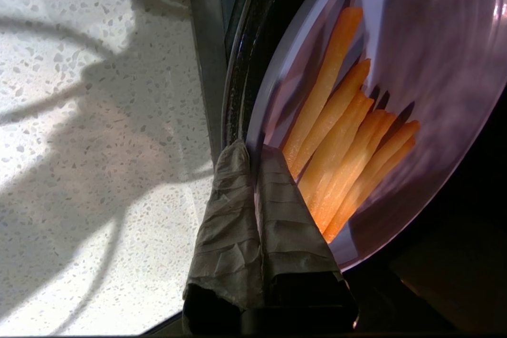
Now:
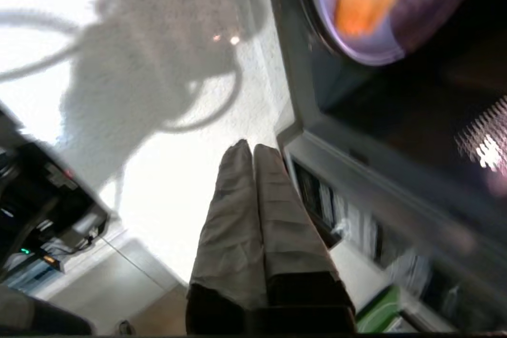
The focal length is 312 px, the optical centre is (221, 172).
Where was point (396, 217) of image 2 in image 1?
out of view
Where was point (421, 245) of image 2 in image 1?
out of view
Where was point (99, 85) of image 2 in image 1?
out of view
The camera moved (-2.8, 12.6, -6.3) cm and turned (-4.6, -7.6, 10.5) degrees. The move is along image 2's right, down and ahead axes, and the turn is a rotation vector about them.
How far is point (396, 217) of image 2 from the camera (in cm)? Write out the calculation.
Same point in image 1: out of view, so can't triangulate
Estimated depth ≈ 28.6 cm
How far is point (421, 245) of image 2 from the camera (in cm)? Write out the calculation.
Same point in image 1: out of view, so can't triangulate
Estimated depth ≈ 27.7 cm
